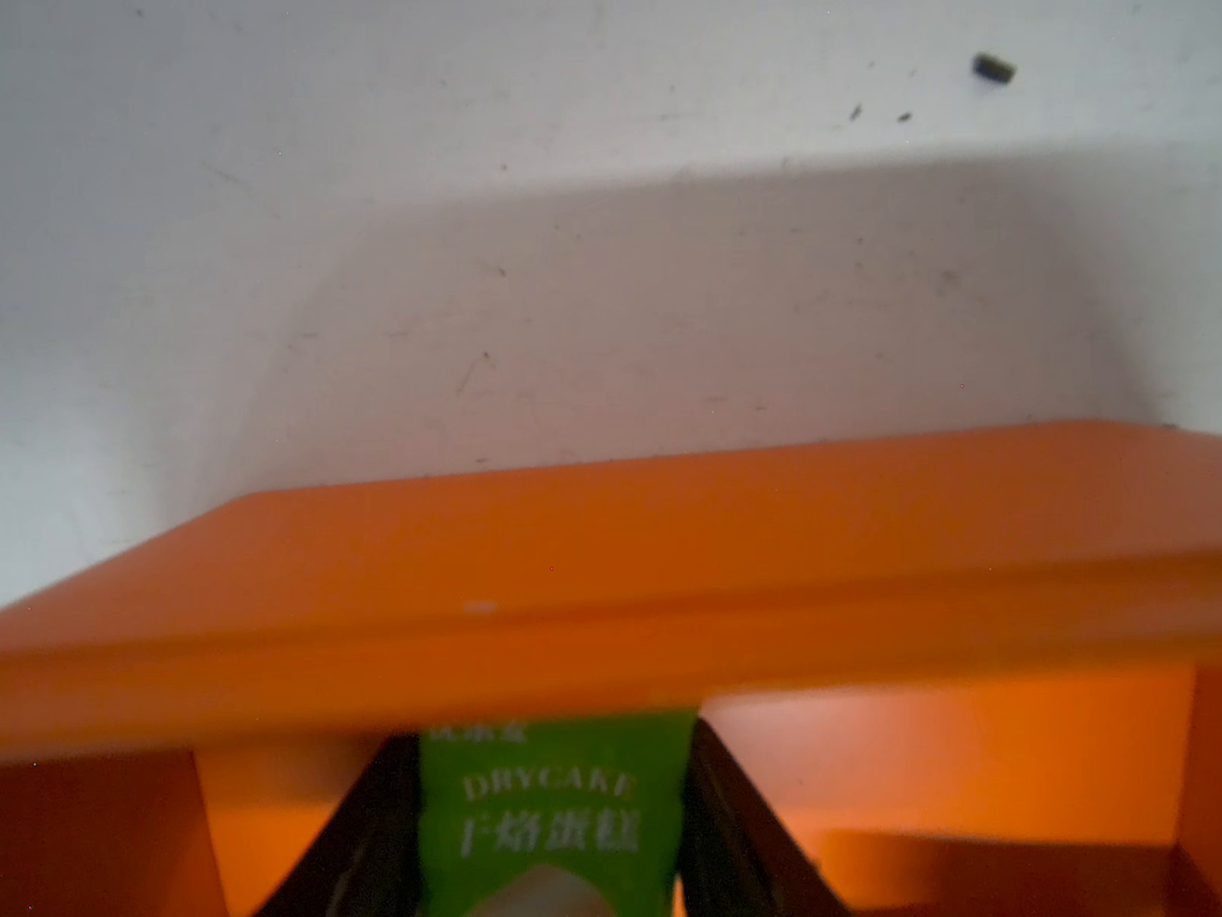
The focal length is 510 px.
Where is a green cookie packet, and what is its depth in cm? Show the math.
Position in the image: (553, 804)
Endpoints: (421, 814), (682, 814)
Apparent span = 682 − 421 = 261 px
Physical span ≈ 3.8 cm
Distance = focal length × physical span / apparent span = 510 × 3.8 / 261 = 7.4 cm
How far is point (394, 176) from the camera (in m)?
0.08
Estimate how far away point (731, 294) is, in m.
0.08
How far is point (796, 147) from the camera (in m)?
0.08
